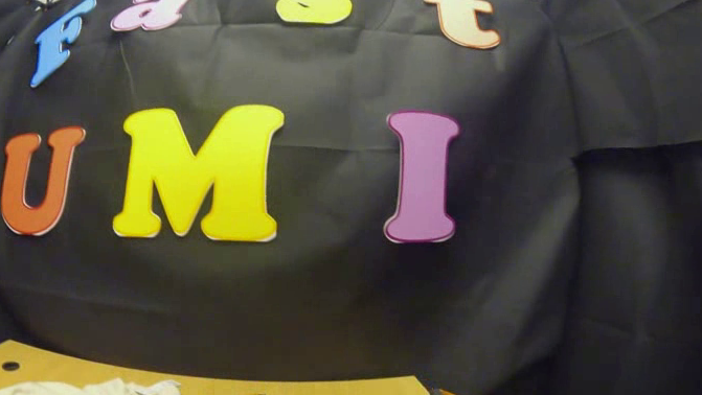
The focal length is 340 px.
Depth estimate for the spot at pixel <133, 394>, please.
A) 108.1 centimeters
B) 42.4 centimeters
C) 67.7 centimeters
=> B
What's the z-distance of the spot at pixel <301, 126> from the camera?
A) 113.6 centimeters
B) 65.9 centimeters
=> B
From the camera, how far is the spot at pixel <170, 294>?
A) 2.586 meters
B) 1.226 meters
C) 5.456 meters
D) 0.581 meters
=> D
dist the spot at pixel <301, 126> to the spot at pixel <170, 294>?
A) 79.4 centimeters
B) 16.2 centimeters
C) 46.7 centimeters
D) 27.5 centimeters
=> C
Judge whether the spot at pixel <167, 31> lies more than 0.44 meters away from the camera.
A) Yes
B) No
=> A
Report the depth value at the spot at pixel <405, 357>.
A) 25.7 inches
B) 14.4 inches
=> A
